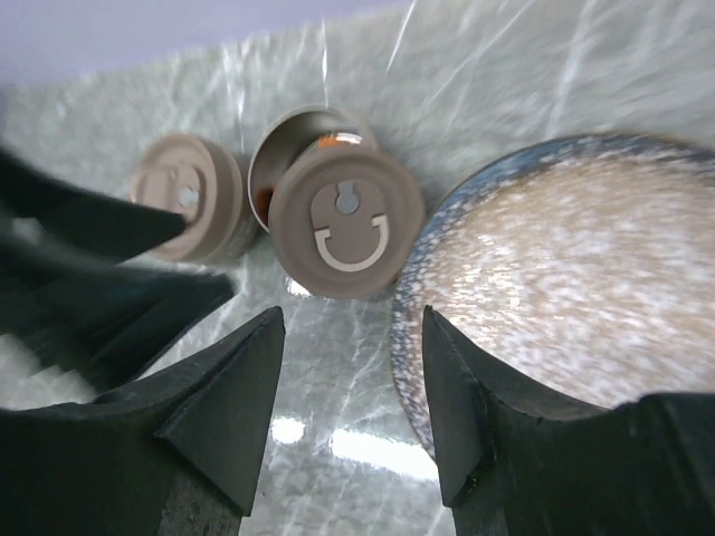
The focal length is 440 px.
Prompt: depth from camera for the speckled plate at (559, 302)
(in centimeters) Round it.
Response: The distance from the camera to the speckled plate at (559, 302) is 30cm.

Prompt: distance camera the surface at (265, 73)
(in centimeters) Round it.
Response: The scene depth at the surface at (265, 73) is 44cm.

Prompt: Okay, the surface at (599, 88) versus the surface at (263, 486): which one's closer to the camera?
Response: When the surface at (599, 88) and the surface at (263, 486) are compared by distance to the camera, the closer is the surface at (599, 88).

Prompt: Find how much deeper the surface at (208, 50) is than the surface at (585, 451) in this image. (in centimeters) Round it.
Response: The surface at (208, 50) is more remote from the camera than the surface at (585, 451) by 44cm.

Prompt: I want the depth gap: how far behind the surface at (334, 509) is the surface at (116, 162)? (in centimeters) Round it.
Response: In this image, the surface at (116, 162) is behind the surface at (334, 509) by roughly 16cm.

